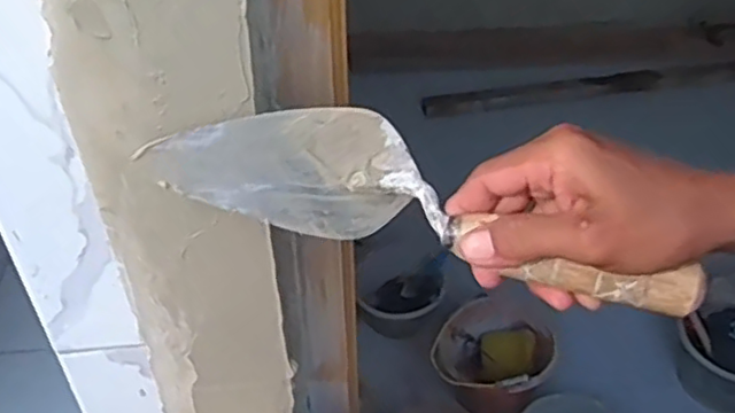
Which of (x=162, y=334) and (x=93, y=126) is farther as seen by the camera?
(x=162, y=334)

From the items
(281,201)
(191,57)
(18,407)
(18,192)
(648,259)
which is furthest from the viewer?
(18,407)

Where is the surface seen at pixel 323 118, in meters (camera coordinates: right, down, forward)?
(-0.025, -0.049, 0.405)

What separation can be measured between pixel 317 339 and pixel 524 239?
12.76 inches

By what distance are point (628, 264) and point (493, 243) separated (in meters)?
0.066

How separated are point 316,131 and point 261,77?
84 millimetres

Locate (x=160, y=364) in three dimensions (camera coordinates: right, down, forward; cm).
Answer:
(-15.5, 11.8, 54.6)

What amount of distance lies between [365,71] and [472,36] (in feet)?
1.330

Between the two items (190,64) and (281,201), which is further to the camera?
(281,201)

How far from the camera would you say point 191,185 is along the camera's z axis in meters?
0.427

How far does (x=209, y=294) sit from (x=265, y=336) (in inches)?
2.40

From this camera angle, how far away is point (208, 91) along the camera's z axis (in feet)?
1.330

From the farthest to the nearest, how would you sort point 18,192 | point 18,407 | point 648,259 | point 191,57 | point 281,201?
point 18,407
point 18,192
point 281,201
point 191,57
point 648,259

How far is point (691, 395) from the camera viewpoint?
1.660m

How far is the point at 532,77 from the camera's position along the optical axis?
2673 millimetres

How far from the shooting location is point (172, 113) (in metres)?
0.411

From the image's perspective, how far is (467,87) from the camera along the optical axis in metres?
2.679

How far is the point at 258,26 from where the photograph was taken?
0.441 metres

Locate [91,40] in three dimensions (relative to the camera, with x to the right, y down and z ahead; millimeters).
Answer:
(-143, -86, 377)

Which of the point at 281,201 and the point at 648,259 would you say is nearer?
the point at 648,259

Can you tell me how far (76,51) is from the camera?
379 millimetres

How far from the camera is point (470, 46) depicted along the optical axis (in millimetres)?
2631

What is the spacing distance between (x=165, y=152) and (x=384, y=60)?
7.365 feet
